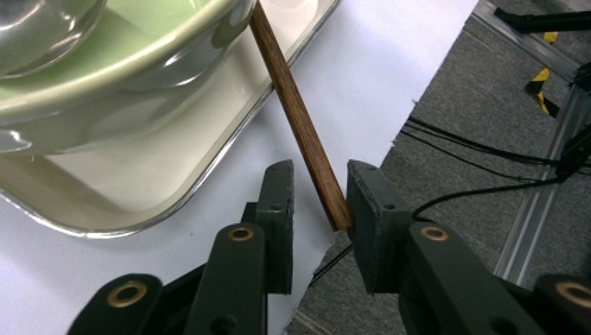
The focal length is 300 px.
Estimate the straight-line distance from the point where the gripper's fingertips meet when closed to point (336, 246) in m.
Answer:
0.672

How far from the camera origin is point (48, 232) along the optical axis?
0.098 meters

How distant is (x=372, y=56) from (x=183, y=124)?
0.290 feet

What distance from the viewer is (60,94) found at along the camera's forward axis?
0.045 metres

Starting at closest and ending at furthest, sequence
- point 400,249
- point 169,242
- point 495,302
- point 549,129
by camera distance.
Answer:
point 495,302, point 400,249, point 169,242, point 549,129

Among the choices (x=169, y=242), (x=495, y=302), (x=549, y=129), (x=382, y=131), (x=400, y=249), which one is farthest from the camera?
(x=549, y=129)

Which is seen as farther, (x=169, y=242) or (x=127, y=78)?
(x=169, y=242)

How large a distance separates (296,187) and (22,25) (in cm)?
10.0

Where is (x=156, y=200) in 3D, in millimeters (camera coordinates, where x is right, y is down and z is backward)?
(-48, 12, -106)

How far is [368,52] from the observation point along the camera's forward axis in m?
0.138

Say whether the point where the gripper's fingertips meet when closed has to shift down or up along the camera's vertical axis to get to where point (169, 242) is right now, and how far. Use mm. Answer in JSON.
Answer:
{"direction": "down", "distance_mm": 19}

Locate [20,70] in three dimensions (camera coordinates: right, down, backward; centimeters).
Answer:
(-8.3, -2.9, -9.1)

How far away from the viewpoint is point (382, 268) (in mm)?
73

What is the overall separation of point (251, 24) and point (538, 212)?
41.82 inches

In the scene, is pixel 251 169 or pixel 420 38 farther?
pixel 420 38

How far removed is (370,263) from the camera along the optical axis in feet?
0.247

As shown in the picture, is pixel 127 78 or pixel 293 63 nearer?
pixel 127 78

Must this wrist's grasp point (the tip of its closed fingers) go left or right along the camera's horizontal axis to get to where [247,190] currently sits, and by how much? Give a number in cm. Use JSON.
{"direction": "left", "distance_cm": 2.6}

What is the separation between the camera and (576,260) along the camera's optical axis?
854mm

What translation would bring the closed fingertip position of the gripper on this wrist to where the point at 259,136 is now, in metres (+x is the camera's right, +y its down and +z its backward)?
(-0.022, -0.019, -0.006)

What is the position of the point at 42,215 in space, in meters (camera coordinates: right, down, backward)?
(-0.071, 0.014, -0.084)

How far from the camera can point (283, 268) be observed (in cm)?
7.2

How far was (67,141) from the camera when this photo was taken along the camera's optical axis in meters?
0.065

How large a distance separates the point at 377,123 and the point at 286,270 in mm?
81

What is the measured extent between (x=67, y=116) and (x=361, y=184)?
0.068 meters

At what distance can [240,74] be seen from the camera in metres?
0.123

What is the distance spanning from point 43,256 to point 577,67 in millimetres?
1426
